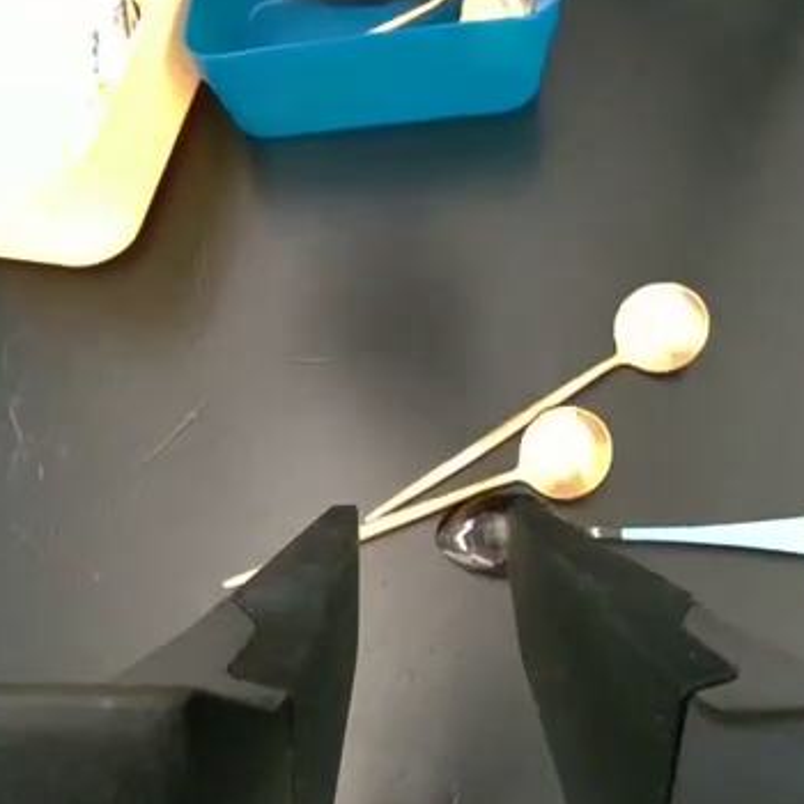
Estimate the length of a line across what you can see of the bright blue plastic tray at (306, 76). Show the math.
Real size ≈ 17.2 cm
Opposite edges: (196, 60), (545, 60)
Apparent size = 545 − 196 = 349 px
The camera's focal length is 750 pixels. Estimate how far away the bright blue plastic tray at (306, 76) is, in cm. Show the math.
Distance from the camera = focal length × real size / apparent size = 750 × 17.2 / 349 = 37.0 cm
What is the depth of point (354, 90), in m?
0.38
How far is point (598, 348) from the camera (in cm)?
34.0
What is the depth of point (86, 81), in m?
0.45
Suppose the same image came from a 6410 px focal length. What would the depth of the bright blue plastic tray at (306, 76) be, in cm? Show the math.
Distance from the camera = focal length × real size / apparent size = 6410 × 17.2 / 349 = 315.9 cm
